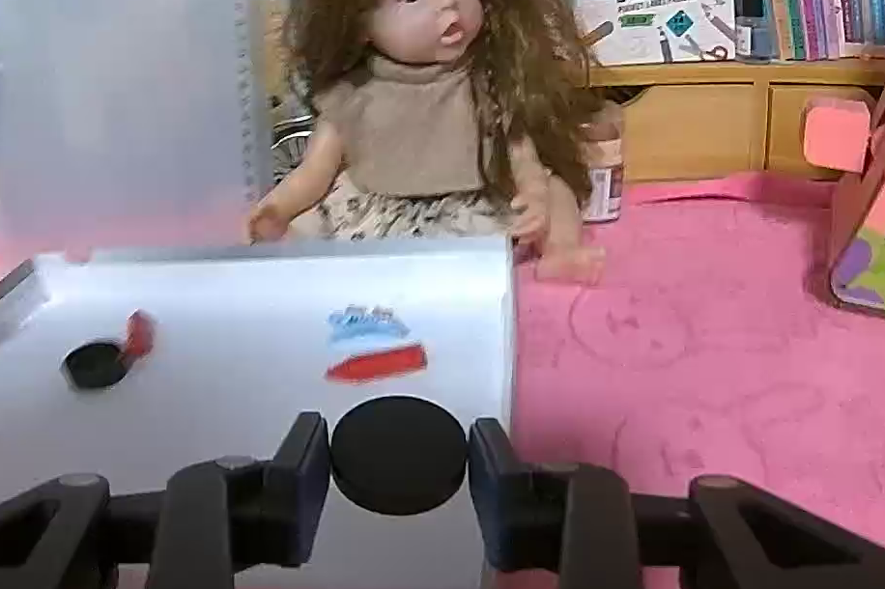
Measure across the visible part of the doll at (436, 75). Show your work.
Real size: about 17.9 cm
Edge pixels: (294, 58), (588, 94)
Apparent size = sqrt((588 - 294)^2 + (94 - 58)^2) = 296 px
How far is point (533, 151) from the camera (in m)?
0.403
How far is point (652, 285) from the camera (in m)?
0.376
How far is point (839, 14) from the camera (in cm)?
44.9
